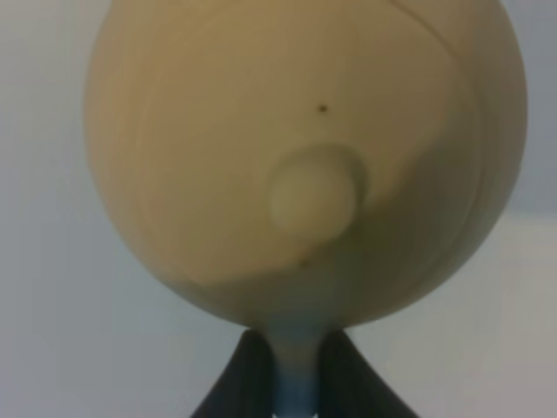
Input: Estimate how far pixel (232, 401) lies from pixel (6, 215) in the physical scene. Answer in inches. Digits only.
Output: 8.4
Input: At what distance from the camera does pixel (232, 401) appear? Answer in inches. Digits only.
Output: 3.5
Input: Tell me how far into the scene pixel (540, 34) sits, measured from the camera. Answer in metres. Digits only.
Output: 0.214
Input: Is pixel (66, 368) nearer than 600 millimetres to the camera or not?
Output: yes
